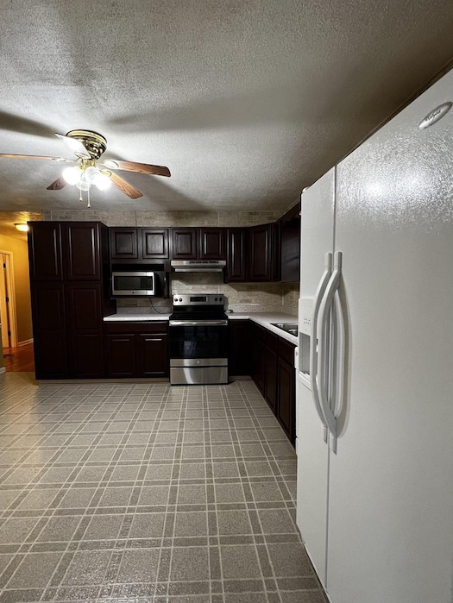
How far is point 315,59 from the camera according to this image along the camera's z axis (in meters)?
1.66

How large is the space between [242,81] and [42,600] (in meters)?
2.74

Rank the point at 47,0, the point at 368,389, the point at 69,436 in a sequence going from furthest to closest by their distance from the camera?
1. the point at 69,436
2. the point at 47,0
3. the point at 368,389

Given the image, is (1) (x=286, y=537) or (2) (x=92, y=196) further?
(2) (x=92, y=196)

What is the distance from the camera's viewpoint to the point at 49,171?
9.85 feet

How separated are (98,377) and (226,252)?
101 inches

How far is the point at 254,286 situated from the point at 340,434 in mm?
3883

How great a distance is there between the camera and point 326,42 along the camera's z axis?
155cm

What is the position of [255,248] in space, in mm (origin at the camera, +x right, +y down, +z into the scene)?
(408, -764, 4479)

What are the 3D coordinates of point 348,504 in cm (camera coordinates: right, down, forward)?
(41, 69, 102)

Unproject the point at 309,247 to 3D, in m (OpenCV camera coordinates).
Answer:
(0.36, -0.23, 1.36)

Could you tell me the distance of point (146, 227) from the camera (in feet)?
14.4

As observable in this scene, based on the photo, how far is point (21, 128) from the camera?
2.19 meters

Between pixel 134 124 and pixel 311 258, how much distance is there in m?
1.76

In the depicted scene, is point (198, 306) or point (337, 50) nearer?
point (337, 50)

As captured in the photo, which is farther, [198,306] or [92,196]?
[198,306]

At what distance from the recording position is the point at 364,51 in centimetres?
161

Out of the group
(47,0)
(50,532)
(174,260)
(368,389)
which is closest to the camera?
(368,389)

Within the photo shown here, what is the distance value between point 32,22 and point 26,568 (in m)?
2.51

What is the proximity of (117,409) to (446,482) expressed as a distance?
10.5 feet

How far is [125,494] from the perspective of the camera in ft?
6.02

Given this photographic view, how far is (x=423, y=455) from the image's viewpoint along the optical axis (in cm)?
71

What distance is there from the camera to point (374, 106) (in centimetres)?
210
